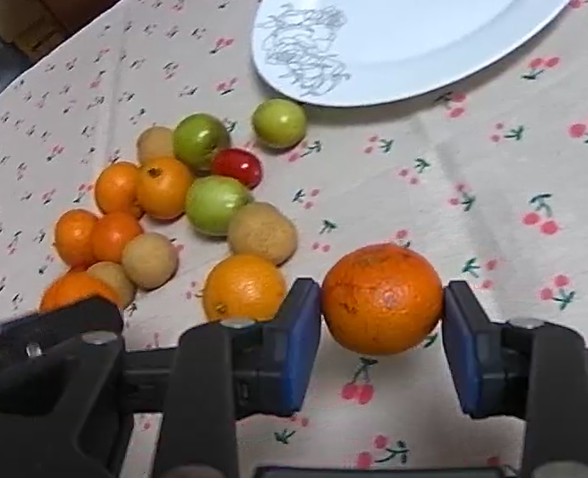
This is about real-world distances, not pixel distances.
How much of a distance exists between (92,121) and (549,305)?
1.160 ft

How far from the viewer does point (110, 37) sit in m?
0.503

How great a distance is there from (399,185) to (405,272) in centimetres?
12.3

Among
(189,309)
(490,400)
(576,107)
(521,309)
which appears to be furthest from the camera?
(189,309)

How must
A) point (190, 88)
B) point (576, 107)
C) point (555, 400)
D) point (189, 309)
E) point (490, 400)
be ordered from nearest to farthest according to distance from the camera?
point (555, 400)
point (490, 400)
point (576, 107)
point (189, 309)
point (190, 88)

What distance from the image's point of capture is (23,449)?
64mm

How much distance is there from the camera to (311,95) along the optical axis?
0.983ft

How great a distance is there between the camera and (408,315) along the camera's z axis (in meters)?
0.138

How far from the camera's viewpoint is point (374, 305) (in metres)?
0.138

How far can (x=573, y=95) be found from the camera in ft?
0.763

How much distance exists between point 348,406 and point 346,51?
0.618ft

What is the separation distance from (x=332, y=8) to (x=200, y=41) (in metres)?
0.112

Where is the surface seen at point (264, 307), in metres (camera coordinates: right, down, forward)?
(-0.012, 0.026, 0.242)

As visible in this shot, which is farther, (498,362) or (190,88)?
(190,88)

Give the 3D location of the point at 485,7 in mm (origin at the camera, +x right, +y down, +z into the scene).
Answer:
(93, -113, 285)

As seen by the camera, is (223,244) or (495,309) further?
(223,244)

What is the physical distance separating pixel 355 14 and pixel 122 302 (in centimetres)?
20.0

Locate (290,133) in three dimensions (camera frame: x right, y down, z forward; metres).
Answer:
(-0.002, -0.051, 0.302)

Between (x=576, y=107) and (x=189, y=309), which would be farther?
(x=189, y=309)

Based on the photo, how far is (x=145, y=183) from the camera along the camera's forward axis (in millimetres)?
319

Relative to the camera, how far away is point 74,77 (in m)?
0.498

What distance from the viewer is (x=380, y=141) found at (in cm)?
28.1

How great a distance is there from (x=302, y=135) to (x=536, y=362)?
0.762ft
